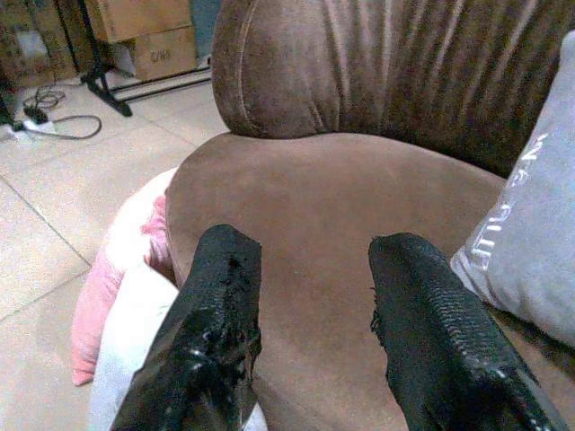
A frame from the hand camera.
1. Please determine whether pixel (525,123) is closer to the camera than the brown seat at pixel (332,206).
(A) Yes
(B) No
B
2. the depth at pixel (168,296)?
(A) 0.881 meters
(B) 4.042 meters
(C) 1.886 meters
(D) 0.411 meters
D
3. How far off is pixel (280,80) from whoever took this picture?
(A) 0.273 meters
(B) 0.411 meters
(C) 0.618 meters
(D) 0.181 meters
C
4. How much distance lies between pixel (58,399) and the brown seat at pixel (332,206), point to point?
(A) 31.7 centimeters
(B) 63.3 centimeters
B
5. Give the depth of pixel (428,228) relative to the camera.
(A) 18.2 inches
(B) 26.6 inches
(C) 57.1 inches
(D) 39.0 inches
A
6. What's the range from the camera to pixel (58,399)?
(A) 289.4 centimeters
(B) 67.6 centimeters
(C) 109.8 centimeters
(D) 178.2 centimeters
B
